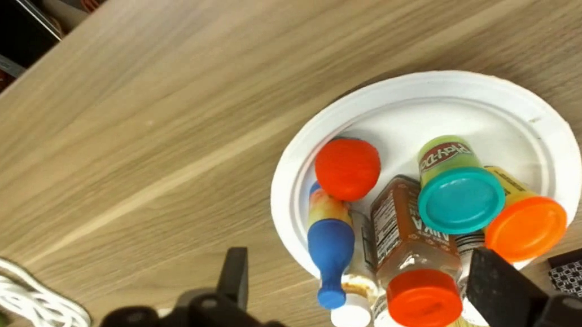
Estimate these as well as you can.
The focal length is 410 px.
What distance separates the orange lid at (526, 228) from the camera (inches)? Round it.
10
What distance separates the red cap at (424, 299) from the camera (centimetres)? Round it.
24
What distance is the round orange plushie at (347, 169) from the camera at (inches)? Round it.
11
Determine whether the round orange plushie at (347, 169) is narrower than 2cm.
no
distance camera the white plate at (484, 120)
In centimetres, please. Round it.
28
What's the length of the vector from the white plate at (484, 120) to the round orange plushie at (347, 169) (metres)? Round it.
0.10
